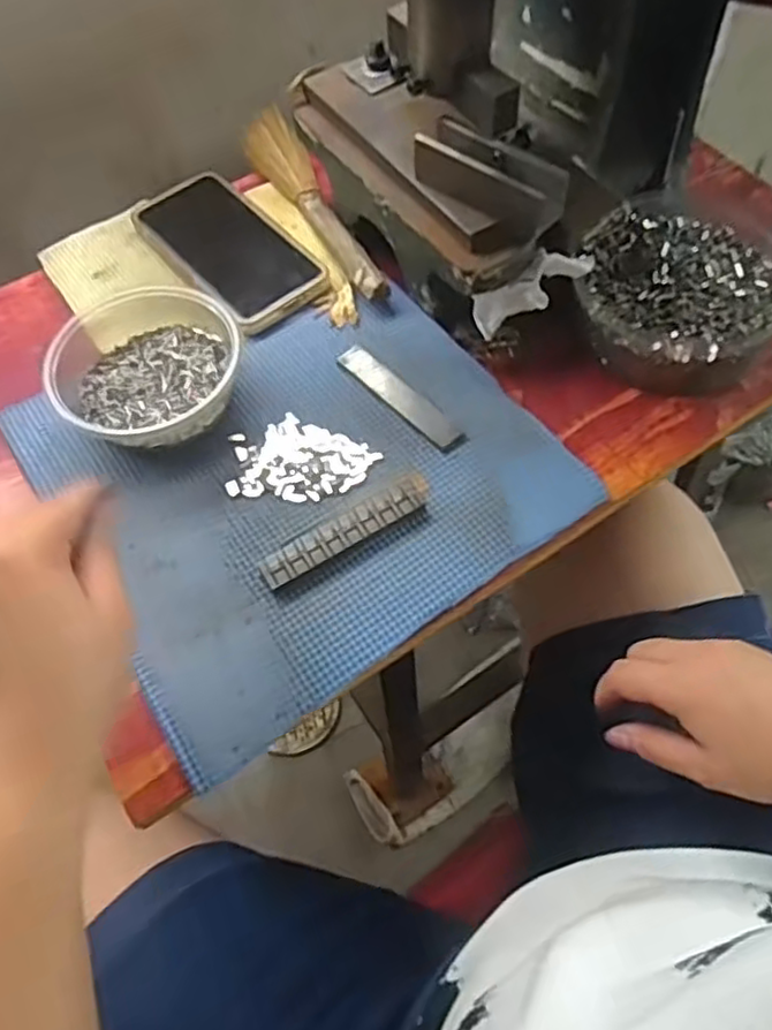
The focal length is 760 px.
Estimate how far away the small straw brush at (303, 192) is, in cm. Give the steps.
Opposite edges: (255, 119), (371, 299)
Actual size across the view ≈ 15.8 cm
Apparent size = sqrt((371 - 255)^2 + (299 - 119)^2) = 214 px
Distance = focal length * actual size / apparent size = 760 * 15.8 / 214 = 56.1 cm
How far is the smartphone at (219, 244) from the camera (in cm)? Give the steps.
Opposite edges: (162, 193), (297, 311)
Actual size across the view ≈ 12.8 cm
Apparent size = sqrt((297 - 162)^2 + (311 - 193)^2) = 179 px
Distance = focal length * actual size / apparent size = 760 * 12.8 / 179 = 54.3 cm
